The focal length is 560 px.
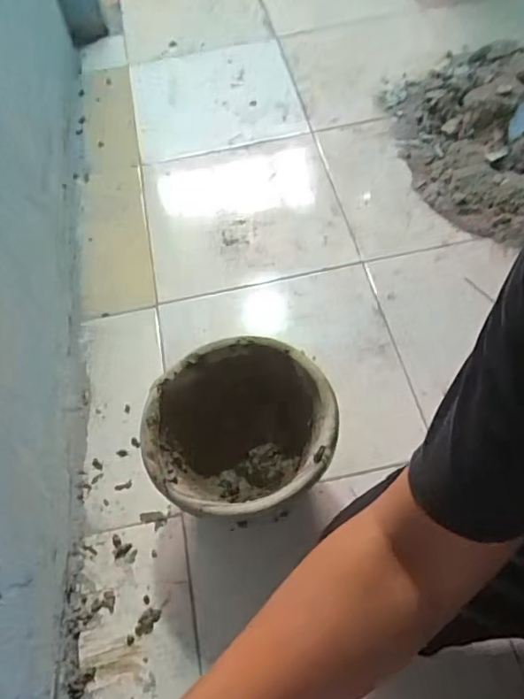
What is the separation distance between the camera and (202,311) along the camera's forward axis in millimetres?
1060

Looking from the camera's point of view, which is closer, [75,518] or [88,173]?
[75,518]

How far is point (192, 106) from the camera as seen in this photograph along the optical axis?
4.662ft

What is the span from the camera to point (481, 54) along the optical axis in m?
1.359

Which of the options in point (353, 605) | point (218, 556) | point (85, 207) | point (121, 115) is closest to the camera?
point (353, 605)

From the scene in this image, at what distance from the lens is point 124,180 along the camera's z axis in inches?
50.92

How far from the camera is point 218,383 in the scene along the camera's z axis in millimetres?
808

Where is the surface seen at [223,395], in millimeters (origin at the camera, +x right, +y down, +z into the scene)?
(-56, 68, 816)

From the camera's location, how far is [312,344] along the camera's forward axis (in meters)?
0.995

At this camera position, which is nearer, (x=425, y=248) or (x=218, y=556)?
(x=218, y=556)

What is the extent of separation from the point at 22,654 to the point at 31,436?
279 mm

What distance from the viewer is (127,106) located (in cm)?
139.7

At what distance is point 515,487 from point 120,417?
2.413ft

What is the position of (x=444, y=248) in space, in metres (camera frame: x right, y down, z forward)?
(0.352, -0.195, 1.075)

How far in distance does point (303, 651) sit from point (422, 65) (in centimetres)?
141.6

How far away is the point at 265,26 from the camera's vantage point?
178.9 cm

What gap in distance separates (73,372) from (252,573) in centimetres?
46.2

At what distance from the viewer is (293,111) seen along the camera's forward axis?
4.516ft

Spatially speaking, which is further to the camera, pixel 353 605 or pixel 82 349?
pixel 82 349

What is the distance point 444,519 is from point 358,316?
0.701 metres

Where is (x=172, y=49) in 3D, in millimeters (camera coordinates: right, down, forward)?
(-246, -821, 1530)

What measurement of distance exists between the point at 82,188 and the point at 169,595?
2.908 feet

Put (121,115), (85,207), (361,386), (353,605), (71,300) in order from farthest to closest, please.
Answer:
(121,115) → (85,207) → (71,300) → (361,386) → (353,605)
